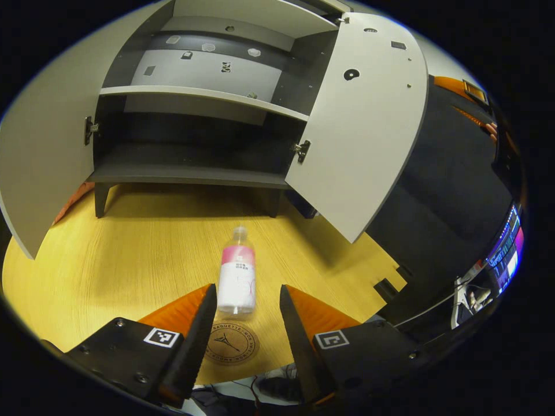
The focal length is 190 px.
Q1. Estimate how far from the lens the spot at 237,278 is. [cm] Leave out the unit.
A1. 23.3

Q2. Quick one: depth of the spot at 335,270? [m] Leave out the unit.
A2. 0.426

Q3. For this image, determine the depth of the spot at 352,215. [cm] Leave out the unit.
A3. 31.1

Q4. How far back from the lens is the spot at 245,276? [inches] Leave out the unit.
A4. 9.5

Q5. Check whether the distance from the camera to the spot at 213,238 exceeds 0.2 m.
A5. Yes

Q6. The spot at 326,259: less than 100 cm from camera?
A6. Yes

